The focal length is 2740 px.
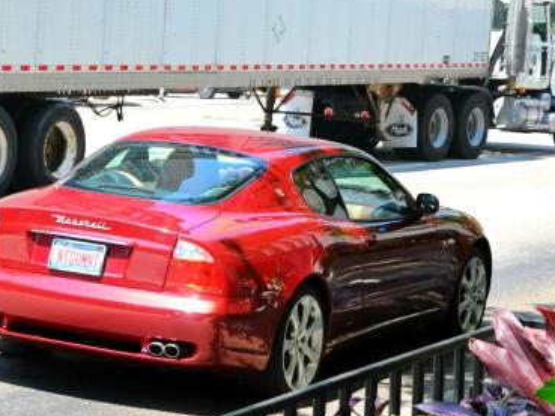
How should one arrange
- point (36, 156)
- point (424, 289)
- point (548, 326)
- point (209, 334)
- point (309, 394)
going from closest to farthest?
1. point (309, 394)
2. point (548, 326)
3. point (209, 334)
4. point (424, 289)
5. point (36, 156)

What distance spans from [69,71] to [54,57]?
500mm

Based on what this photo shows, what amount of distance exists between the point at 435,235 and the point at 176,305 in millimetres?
3789

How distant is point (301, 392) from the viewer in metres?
7.05

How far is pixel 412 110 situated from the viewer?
4573 cm

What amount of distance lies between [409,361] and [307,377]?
653 centimetres

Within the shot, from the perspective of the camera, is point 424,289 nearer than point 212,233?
No

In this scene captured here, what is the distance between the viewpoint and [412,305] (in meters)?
16.8

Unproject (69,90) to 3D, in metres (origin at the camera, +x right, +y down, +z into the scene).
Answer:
(-2.39, -1.35, 31.63)

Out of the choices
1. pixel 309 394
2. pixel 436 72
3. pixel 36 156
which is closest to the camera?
pixel 309 394

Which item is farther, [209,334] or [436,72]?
[436,72]

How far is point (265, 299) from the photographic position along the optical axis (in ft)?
45.7

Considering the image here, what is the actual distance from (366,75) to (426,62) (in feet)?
10.3

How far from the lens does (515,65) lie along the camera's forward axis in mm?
49807

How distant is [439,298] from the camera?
1744cm

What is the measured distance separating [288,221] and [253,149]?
101cm

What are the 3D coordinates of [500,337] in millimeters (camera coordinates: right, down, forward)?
(667, 388, 8231)

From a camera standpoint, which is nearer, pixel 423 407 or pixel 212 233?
pixel 423 407

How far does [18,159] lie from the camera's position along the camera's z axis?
31247 mm

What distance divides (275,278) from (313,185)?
1715mm

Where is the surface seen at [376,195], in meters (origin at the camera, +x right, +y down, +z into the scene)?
(0.60, -0.07, 16.68)

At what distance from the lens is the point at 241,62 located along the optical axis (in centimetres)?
3720

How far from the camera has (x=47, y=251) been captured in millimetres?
14229
